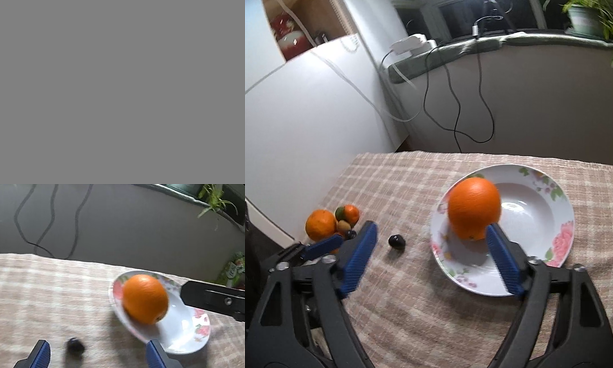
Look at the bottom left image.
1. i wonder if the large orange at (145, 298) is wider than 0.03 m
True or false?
true
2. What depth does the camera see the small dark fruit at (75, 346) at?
That's 0.198 m.
